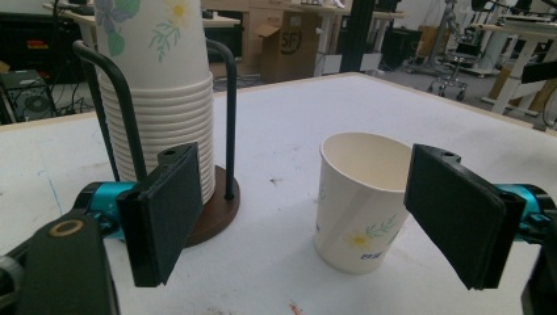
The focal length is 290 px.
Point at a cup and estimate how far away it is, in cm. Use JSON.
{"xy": [363, 213], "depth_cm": 16.4}
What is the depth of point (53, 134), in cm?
33.1
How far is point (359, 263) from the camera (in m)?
0.192
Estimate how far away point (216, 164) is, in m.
0.308
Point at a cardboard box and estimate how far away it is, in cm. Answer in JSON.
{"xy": [290, 41], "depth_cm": 263.2}
